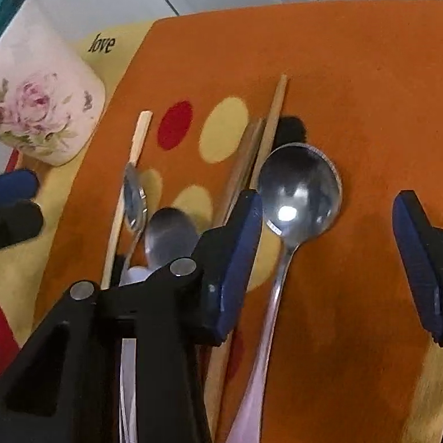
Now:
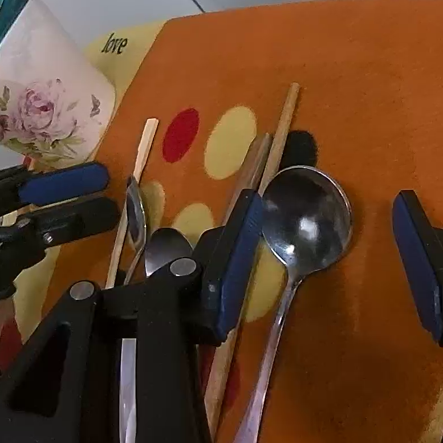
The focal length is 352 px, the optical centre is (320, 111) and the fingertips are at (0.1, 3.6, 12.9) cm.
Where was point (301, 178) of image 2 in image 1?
[294, 153]
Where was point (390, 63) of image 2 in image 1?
[371, 56]
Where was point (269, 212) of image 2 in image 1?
[265, 191]
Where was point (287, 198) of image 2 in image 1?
[281, 172]
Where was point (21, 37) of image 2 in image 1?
[21, 31]
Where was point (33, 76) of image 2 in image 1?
[32, 69]
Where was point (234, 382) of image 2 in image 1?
[236, 352]
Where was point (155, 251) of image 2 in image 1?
[156, 229]
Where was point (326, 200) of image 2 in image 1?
[317, 172]
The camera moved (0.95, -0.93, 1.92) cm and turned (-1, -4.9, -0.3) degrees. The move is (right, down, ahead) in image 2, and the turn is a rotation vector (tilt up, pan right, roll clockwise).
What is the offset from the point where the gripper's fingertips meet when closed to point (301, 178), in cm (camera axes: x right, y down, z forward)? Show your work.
Match in image 1: (294, 153)
Lens distortion: small
With the camera's turn undone = (294, 153) rotated by (1, 4.9, 0.3) degrees = (324, 147)
Disparity in y = 147 - 178 = -31 px
Pixels from centre = 147 - 111 = 36 px
Depth = (focal length × move down - pixels from centre × move ahead) / disparity = (352 × (-0.93) - 36 × 1.92) / (-31) = (-327.36 - 69.12) / (-31) = -396.48 / (-31) = 12.8 cm
Right of the camera = (x - centre x) × depth / focal length = (301 - 320) × 12.8 / 352 = -0.7 cm
Down from the camera = (y - centre y) × depth / focal length = (178 - 111) × 12.8 / 352 = 2.4 cm
Offset = (right, down, depth) - fingertips = (-0.7, 2.4, 12.8) - (0.1, 3.6, 12.9) = (-0.8, -1.2, -0.1) cm
Between the fingers? maybe
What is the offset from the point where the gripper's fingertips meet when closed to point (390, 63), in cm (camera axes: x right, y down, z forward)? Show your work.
Match in image 1: (371, 56)
Lens distortion: too large to triangulate
Depth ≈ 16.5 cm
Right of the camera = (x - centre x) × depth / focal length = (390 - 320) × 16.5 / 352 = 3.3 cm
Down from the camera = (y - centre y) × depth / focal length = (63 - 111) × 16.5 / 352 = -2.2 cm
Offset = (right, down, depth) - fingertips = (3.3, -2.2, 16.5) - (0.1, 3.6, 12.9) = (3.2, -5.8, 3.6) cm
Between the fingers? no
